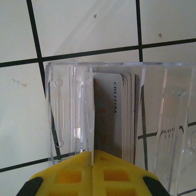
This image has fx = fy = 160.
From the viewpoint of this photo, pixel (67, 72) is 15.1 centimeters away.
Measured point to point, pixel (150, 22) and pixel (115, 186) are 15.9 centimeters apart.
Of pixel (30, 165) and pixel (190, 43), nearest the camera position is pixel (30, 165).
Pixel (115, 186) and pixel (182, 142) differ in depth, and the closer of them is pixel (115, 186).
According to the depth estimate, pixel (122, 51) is 16.3 centimeters from the camera.
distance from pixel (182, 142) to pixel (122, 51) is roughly 13.9 centimeters
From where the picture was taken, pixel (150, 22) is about 16.5 centimeters away.
